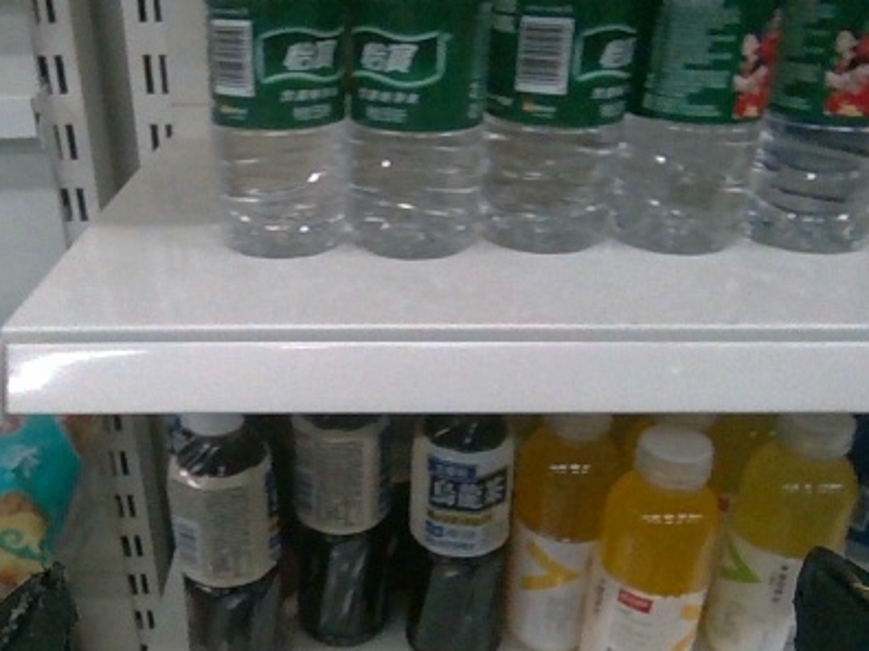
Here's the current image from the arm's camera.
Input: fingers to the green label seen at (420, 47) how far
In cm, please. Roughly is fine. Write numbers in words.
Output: thirty-two centimetres
